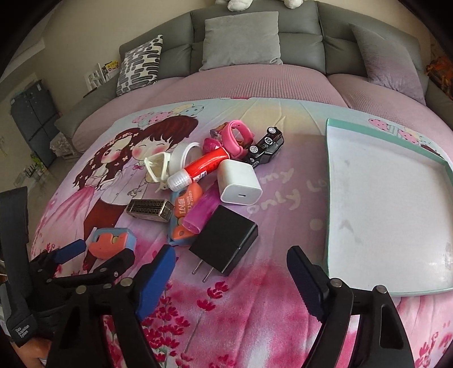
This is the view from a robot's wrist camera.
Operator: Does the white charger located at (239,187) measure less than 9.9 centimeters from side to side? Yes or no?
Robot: Yes.
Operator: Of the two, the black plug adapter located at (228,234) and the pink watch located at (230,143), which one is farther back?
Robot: The pink watch.
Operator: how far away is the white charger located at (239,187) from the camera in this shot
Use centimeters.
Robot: Around 16.9 centimeters.
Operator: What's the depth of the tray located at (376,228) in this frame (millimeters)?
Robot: Around 135 millimeters.
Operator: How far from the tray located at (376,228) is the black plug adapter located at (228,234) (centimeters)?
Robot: Around 15.8 centimeters.
